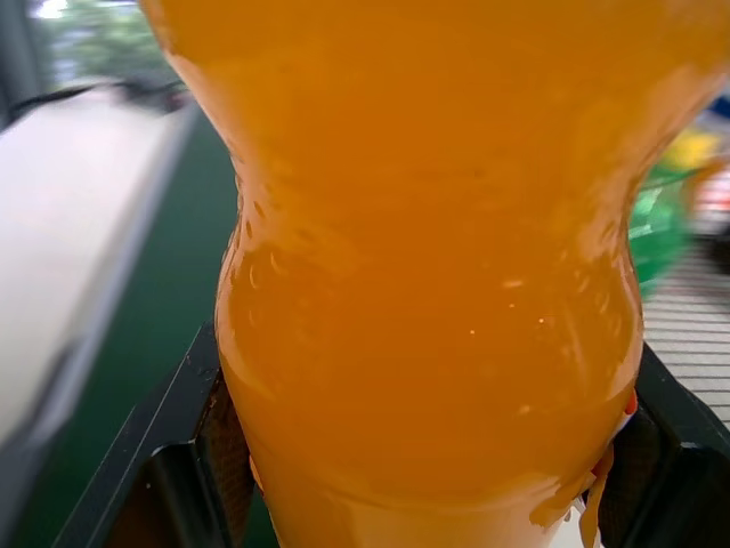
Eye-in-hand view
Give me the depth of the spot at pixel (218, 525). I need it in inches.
approx. 2.6 inches
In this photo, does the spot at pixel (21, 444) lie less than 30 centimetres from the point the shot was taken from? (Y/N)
Y
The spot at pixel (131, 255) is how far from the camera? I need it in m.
approx. 0.234 metres
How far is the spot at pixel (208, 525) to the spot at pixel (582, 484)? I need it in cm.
approx. 5.6 centimetres
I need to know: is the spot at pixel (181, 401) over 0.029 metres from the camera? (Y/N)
Y
